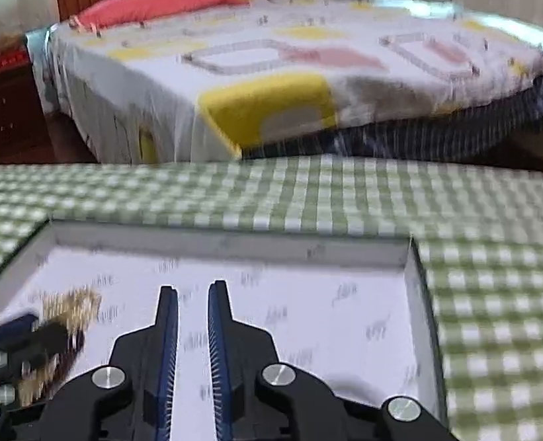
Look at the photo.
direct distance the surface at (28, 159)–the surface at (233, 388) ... 215.4cm
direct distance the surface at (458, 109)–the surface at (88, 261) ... 81.4cm
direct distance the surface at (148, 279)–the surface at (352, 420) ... 27.8cm
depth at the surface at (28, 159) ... 180.5cm
